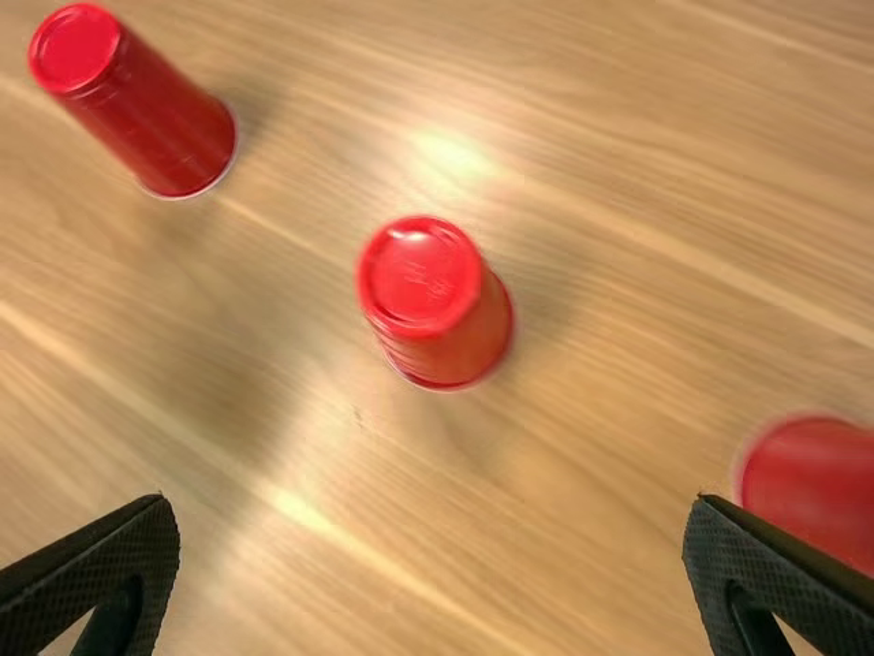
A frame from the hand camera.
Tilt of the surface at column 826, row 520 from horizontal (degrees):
83
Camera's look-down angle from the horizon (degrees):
77
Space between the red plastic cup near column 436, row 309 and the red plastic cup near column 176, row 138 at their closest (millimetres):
191
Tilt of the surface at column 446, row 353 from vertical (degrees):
7
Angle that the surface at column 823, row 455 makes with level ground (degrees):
83
